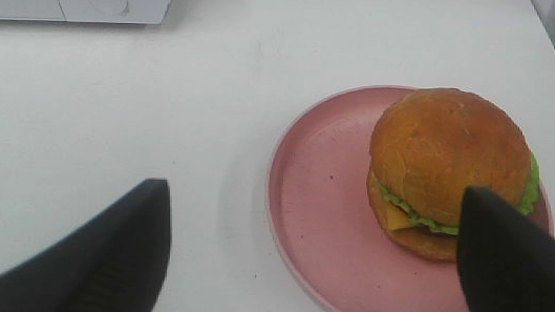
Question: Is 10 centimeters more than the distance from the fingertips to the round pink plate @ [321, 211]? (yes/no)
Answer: No

